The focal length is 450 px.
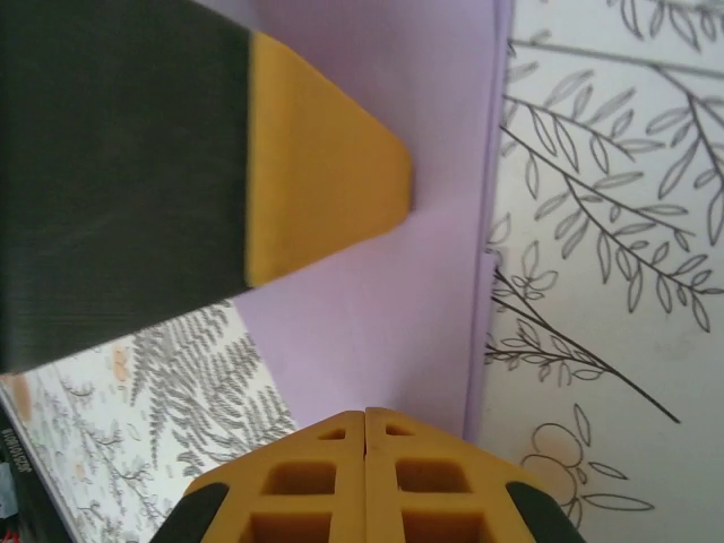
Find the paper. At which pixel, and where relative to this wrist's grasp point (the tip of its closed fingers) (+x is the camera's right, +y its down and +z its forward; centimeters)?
(373, 306), offset (0.2, -2.6, 1.0)

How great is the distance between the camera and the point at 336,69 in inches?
4.02

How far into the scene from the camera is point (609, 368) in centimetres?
7.4

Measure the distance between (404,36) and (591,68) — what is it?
0.04m

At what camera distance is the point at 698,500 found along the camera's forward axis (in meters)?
0.07

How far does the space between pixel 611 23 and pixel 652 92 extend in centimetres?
1.3

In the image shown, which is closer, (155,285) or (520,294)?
(155,285)

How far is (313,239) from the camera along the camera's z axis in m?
0.07

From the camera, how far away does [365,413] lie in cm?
8.8

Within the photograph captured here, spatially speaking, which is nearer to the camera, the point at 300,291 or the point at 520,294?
the point at 520,294

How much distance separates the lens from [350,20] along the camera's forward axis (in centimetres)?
9.8

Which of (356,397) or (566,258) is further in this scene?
(356,397)

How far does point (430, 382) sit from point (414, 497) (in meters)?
0.04

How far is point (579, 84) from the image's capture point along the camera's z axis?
0.236 ft

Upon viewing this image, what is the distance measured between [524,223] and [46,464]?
328 millimetres

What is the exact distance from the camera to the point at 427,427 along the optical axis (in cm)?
8.2

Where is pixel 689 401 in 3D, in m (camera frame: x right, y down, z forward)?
(0.050, 0.020, 0.068)

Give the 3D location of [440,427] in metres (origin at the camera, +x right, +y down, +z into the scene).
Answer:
(0.017, 0.034, 0.096)
